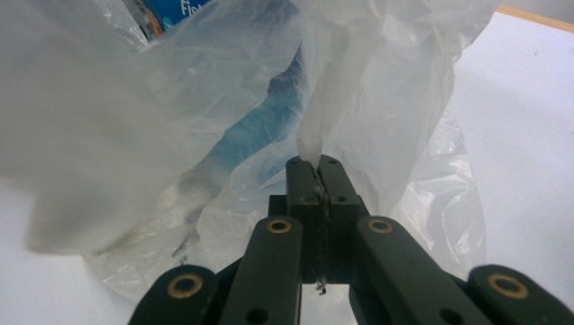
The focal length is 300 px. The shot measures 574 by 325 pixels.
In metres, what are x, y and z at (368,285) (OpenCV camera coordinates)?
(0.018, 0.027, 0.066)

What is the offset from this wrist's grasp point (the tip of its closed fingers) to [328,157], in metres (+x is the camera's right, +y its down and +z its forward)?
(0.008, -0.008, 0.007)

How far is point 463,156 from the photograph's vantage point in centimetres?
19.7

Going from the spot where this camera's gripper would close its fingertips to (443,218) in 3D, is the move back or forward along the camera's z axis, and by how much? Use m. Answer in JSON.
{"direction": "forward", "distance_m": 0.058}

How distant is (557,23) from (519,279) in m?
0.36

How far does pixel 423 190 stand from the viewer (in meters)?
0.18

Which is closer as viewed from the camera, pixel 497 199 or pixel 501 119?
pixel 497 199

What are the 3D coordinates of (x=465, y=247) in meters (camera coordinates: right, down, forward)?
(0.098, 0.047, 0.160)

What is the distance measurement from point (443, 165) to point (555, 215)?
6.3 centimetres

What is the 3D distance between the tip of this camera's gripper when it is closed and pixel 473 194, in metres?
0.13

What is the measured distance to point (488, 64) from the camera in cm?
26.0

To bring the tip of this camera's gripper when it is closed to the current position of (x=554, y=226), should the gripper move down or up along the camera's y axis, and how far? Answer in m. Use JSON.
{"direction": "down", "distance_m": 0.029}

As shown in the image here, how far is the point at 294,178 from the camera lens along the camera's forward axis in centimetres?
9.4

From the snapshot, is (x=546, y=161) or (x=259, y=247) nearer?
(x=259, y=247)

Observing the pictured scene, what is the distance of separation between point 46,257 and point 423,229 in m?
0.23

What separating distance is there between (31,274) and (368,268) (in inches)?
8.43

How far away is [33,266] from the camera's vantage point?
18.3 centimetres

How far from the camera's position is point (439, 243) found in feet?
0.53

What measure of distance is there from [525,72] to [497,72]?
2.2cm

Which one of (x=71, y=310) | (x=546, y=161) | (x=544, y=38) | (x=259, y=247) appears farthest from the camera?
(x=544, y=38)

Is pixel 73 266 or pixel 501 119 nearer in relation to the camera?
pixel 73 266

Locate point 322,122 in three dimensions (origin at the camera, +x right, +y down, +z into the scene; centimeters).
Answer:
(1.7, -1.8, 13.6)

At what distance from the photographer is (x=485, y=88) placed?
0.24 meters

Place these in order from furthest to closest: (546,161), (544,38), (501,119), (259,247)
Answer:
(544,38) > (501,119) > (546,161) > (259,247)

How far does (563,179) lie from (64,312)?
0.30 m

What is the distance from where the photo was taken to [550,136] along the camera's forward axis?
20.2 centimetres

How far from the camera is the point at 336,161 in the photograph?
113mm
